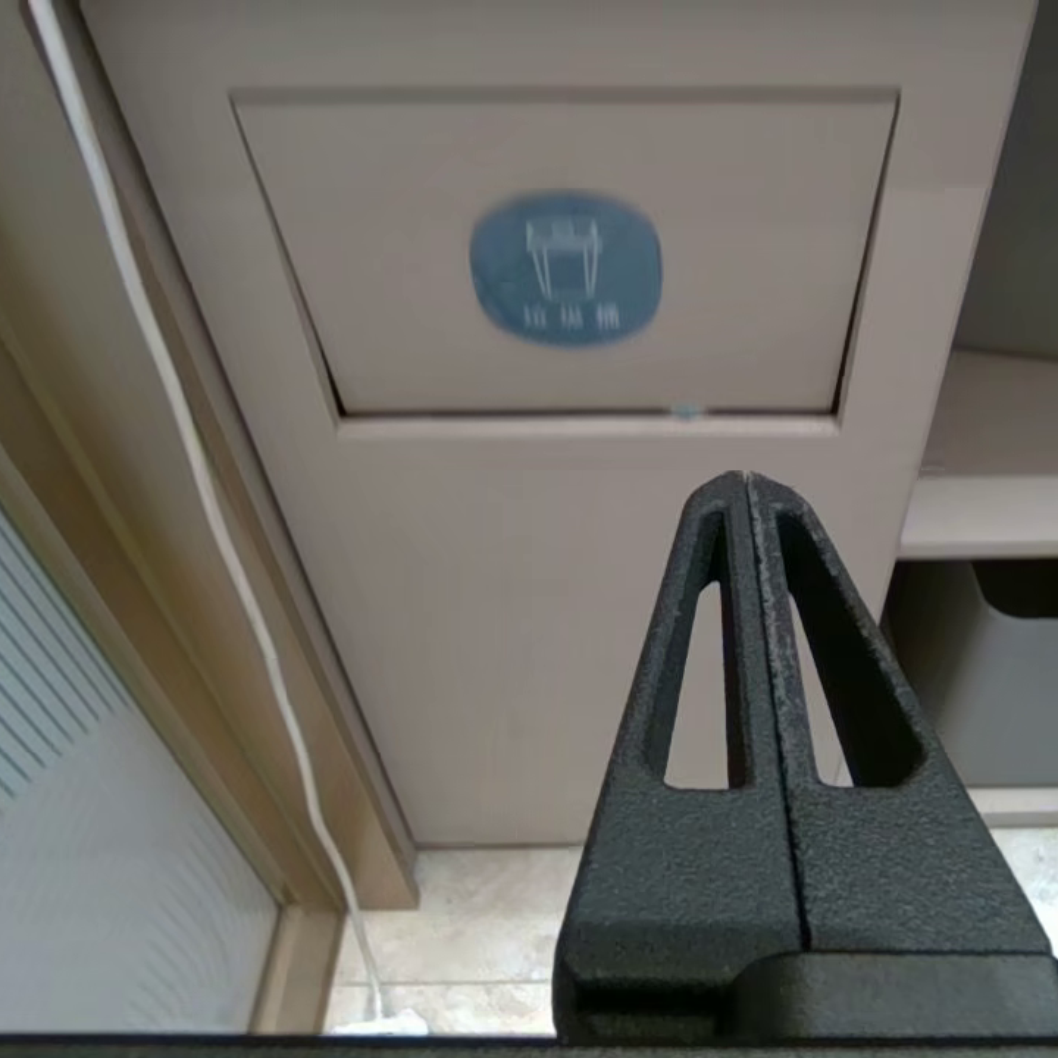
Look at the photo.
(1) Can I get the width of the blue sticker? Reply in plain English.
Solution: Roughly 9.8 centimetres.
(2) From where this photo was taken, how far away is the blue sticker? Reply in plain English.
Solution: Maybe 49.1 centimetres.
